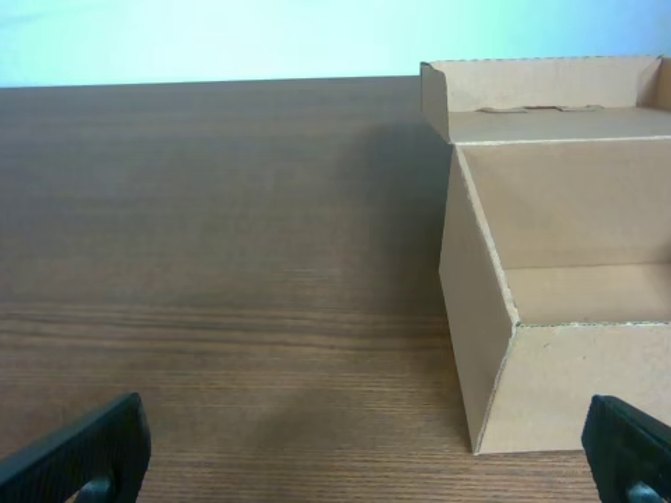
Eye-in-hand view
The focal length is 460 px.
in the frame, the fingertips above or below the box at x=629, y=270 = below
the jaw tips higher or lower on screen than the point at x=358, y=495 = higher
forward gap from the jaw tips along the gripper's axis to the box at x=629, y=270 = 215 mm
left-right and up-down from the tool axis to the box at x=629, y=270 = right by 184 mm, then down by 75 mm
